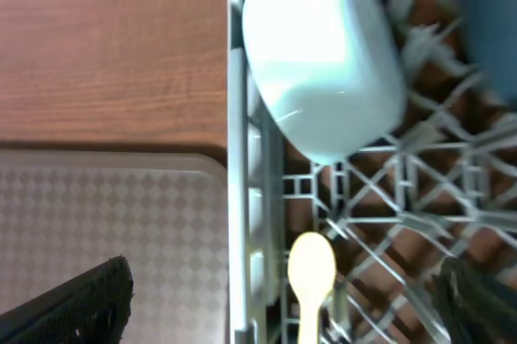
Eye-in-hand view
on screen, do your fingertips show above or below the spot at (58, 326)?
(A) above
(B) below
A

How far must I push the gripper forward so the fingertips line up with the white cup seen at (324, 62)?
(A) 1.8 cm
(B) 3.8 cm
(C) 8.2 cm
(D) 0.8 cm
C

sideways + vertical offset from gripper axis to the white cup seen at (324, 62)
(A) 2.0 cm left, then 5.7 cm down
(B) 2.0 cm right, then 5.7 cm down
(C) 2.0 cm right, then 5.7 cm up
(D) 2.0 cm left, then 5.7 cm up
C

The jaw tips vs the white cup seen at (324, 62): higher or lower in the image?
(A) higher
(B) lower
B

